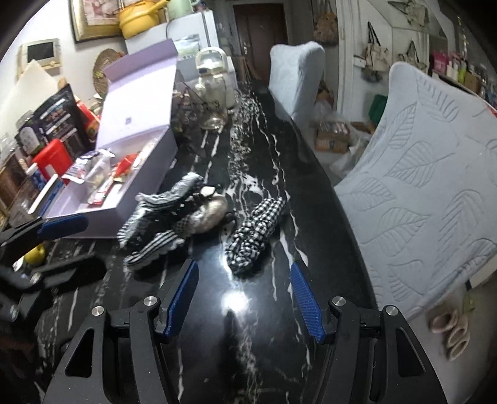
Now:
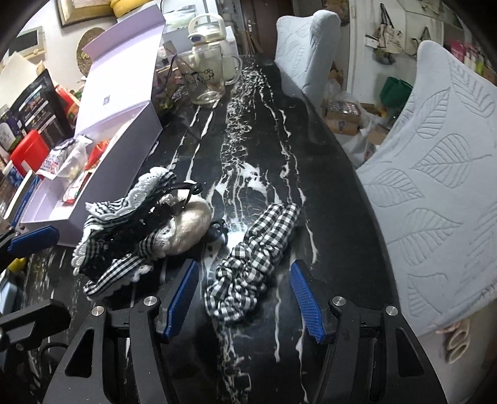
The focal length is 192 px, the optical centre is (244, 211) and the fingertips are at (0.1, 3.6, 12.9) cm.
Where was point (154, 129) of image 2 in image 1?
[172, 148]
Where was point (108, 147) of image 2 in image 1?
[139, 159]
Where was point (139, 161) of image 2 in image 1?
[161, 173]
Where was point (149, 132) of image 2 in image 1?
[169, 151]
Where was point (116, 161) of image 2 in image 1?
[148, 171]
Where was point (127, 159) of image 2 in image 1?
[155, 170]
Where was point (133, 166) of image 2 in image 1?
[157, 176]
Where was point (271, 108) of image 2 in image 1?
[266, 133]
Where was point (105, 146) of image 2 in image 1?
[132, 159]
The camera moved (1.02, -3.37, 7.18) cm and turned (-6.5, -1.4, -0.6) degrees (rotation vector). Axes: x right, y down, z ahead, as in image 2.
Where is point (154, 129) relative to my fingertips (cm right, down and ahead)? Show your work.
In image 1: (172, 148)
Lens distortion: too large to triangulate
Estimated depth ≈ 26.1 cm
Right of the camera ≈ -14.4 cm
Down from the camera ≈ -13.1 cm
From the fingertips = (right, down, depth) - fingertips = (-14.4, -13.1, 26.1) - (0.1, 3.6, 12.9) = (-14.5, -16.7, 13.2) cm
Would the fingertips close on that exact spot? no
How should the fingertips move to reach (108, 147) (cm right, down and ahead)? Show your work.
In image 1: (139, 159)
Lens distortion: too large to triangulate
Estimated depth ≈ 20.4 cm
Right of the camera ≈ -18.7 cm
Down from the camera ≈ -8.8 cm
From the fingertips = (right, down, depth) - fingertips = (-18.7, -8.8, 20.4) - (0.1, 3.6, 12.9) = (-18.8, -12.4, 7.5) cm
Would the fingertips close on that exact spot? no
